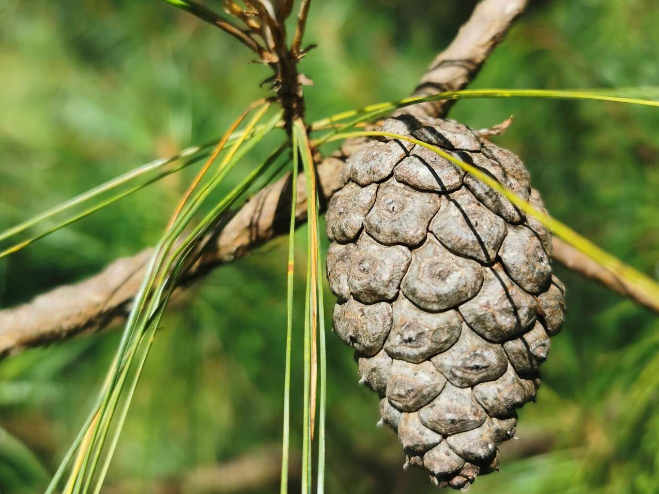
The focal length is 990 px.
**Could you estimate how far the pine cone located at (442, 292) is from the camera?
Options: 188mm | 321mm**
188mm

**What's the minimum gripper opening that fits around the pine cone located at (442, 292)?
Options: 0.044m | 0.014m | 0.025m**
0.044m

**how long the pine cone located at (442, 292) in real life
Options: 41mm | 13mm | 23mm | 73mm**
73mm

